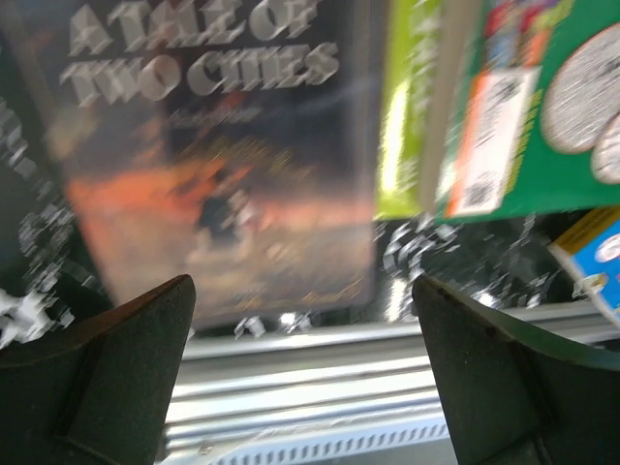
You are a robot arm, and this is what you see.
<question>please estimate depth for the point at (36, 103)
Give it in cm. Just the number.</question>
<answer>15.1</answer>
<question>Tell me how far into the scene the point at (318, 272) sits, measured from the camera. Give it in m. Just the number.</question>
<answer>0.218</answer>
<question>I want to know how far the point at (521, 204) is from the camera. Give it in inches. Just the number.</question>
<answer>7.7</answer>
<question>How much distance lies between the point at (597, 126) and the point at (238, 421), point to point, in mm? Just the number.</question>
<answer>313</answer>
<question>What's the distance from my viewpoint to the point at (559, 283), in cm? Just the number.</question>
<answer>30.4</answer>
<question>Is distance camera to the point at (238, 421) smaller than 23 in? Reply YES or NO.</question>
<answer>YES.</answer>
